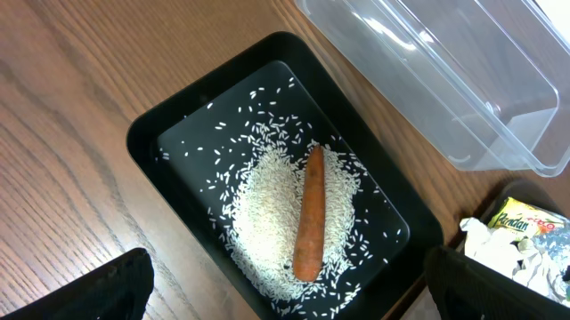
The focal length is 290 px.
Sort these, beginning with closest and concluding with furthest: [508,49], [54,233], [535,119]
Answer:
[54,233] → [535,119] → [508,49]

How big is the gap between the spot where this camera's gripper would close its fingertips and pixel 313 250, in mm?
176

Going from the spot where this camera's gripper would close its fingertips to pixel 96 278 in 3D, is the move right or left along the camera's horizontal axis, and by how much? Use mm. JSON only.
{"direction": "left", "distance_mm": 47}

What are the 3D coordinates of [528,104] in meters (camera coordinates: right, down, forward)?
(0.286, -0.067, 0.339)

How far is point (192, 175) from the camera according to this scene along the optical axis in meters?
0.275

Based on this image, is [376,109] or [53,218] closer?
[53,218]

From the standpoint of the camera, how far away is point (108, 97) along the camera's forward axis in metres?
0.268

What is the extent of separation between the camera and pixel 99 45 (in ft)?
0.890

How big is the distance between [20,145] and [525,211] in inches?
20.16

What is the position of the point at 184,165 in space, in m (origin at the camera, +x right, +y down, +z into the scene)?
(-0.097, 0.005, 0.274)

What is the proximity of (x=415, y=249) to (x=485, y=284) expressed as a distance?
0.879 ft

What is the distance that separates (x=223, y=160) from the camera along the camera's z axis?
28.2 centimetres

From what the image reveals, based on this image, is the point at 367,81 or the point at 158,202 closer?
the point at 158,202

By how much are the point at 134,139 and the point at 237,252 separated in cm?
13.7

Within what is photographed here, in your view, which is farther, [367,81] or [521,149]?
[367,81]

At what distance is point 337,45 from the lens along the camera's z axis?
0.323 metres

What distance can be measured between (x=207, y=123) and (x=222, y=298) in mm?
167

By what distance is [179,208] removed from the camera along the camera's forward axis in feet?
0.857

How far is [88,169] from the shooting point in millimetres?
257

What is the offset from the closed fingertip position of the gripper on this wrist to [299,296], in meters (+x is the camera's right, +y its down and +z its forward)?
(0.013, 0.100, 0.188)

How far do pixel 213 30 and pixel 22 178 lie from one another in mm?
219

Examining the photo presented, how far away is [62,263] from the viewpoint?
244 mm

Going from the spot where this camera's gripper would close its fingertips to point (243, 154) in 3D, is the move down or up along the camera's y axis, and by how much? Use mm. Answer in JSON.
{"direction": "up", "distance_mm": 40}

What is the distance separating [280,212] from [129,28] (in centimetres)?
23.2

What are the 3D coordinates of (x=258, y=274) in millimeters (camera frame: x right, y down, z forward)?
(-27, 109, 276)

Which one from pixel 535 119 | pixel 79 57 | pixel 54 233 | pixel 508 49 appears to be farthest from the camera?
pixel 508 49

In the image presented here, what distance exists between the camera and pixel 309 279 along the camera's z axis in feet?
0.861
